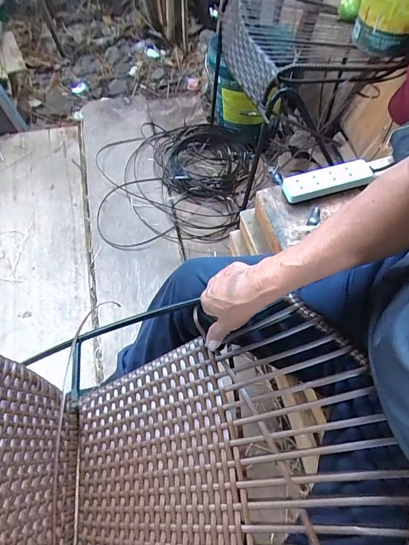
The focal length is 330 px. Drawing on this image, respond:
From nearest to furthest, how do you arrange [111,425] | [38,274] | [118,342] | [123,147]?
[111,425] < [118,342] < [38,274] < [123,147]

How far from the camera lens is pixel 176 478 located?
0.409 m

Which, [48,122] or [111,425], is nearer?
[111,425]

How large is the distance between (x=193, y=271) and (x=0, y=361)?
11.42 inches

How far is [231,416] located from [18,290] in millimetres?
755

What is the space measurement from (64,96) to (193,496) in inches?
69.31

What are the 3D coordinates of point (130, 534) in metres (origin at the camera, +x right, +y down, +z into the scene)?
(-0.089, 0.319, 0.403)

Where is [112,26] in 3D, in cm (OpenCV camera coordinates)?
(-50.7, -135.0, 182.0)

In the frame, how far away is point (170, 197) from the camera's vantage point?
42.19 inches

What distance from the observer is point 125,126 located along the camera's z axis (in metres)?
1.253

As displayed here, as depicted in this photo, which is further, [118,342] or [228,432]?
[118,342]

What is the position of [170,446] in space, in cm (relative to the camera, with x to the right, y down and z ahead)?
(-4.4, 22.3, 42.6)

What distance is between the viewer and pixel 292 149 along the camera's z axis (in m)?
1.285

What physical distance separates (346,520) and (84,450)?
0.343 m

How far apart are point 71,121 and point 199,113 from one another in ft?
2.031

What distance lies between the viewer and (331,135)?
4.214ft

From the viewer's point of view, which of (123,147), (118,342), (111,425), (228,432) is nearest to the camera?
(228,432)

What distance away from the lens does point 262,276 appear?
0.380 m

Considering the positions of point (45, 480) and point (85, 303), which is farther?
point (85, 303)

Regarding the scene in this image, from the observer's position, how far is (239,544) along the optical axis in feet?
1.175

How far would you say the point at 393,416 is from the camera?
0.314 metres

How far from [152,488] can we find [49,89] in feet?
5.928

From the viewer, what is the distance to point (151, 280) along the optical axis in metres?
0.925
